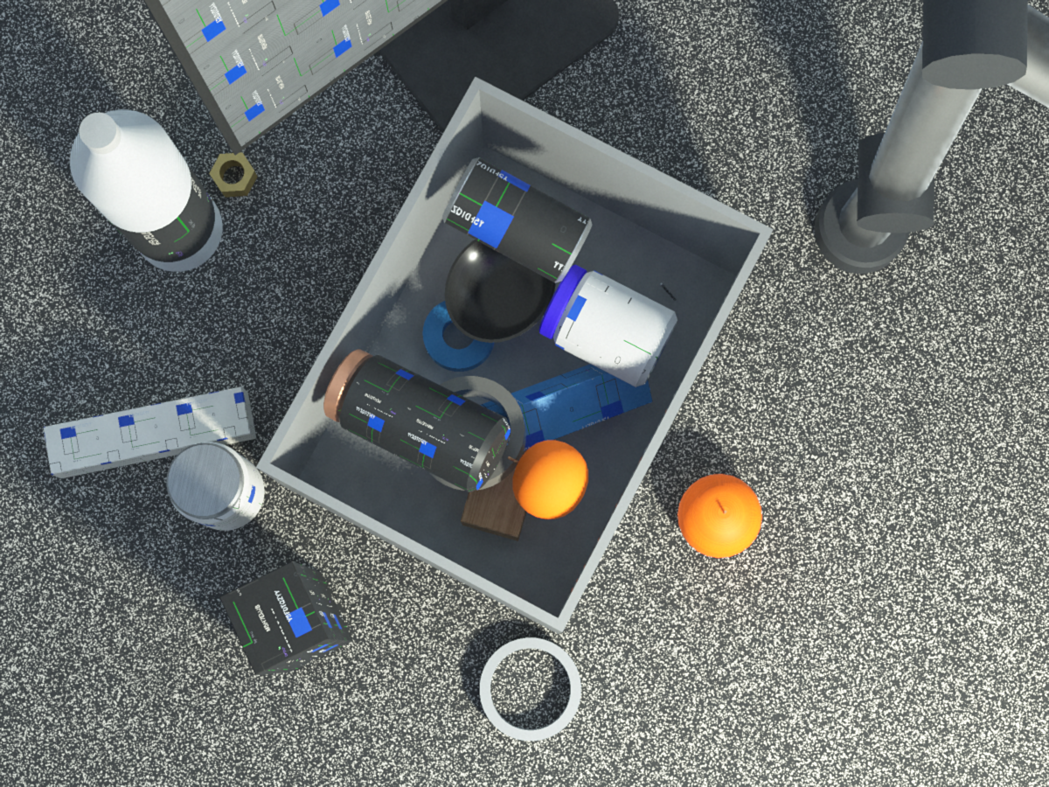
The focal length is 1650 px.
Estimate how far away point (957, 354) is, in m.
1.614
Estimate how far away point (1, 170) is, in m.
1.643
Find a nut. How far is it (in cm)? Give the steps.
Position in the image: (228, 163)
Edge pixels: (219, 154), (247, 195)
Span in pixels = sqrt((247 - 219)^2 + (195 - 154)^2) = 50 px
Actual span: about 4.9 cm
Depth = focal length * actual span / span in pixels = 1650 * 4.9 / 50 = 161.7 cm
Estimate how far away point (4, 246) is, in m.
1.631
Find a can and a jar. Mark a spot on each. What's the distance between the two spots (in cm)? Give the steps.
Can: pixel (517, 219), depth: about 145.0 cm
Jar: pixel (215, 486), depth: about 147.8 cm
Gap across the image: about 35.9 cm
Depth gap = 147.8 - 145.0 = 2.8 cm
Total distance = sqrt(gap across the image^2 + depth gap^2) = sqrt(35.9^2 + 2.8^2) = 36.0 cm
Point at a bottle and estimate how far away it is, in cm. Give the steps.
Position in the image: (145, 189)
Edge pixels: (111, 222), (181, 155)
Span in pixels = sqrt((181 - 111)^2 + (222 - 155)^2) = 97 px
Actual span: about 8.6 cm
Depth = focal length * actual span / span in pixels = 1650 * 8.6 / 97 = 146.3 cm
